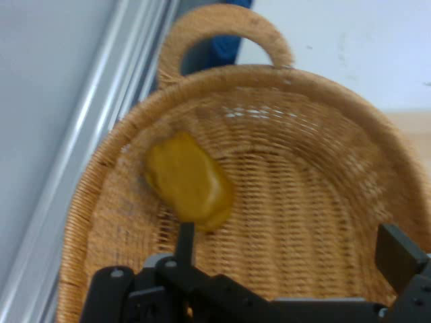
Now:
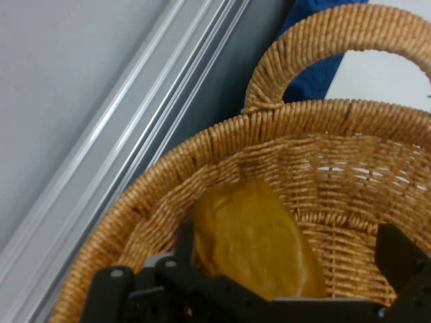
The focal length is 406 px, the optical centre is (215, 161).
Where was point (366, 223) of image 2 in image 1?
[264, 146]
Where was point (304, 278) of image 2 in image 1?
[213, 184]
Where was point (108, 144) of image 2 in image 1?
[90, 130]
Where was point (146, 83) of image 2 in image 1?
[110, 77]
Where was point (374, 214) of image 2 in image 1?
[268, 139]
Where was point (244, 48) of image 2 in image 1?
hidden
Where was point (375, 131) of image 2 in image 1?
[247, 84]
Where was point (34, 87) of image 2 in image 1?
[25, 98]
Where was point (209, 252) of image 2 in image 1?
[154, 181]
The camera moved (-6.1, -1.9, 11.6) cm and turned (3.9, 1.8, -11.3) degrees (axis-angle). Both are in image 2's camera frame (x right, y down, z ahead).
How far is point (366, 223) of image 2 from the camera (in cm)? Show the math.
In image 1: (264, 146)
Lens distortion: small
Corrected for the turn = (264, 146) rotated by (-3.9, -1.8, 11.3) degrees = (250, 182)
Disparity in x = 250 − 366 = -116 px
Pixels from centre = 250 − 215 = 35 px
Depth = (focal length × move right − pixels from centre × move ahead) / disparity = (406 × (-6.1) − 35 × 11.6) / (-116) = (-2476.6 − 406) / (-116) = -2882.6 / (-116) = 24.8 cm
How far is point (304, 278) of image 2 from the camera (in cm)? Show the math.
In image 1: (213, 184)
Lens distortion: small
Corrected for the turn = (213, 184) rotated by (-3.9, -1.8, 11.3) degrees = (193, 210)
Disparity in x = 193 − 304 = -111 px
Pixels from centre = 193 − 215 = -22 px
Depth = (focal length × move right − pixels from centre × move ahead) / disparity = (406 × (-6.1) − (-22) × 11.6) / (-111) = (-2476.6 − (-255.2)) / (-111) = -2221.4 / (-111) = 20.0 cm
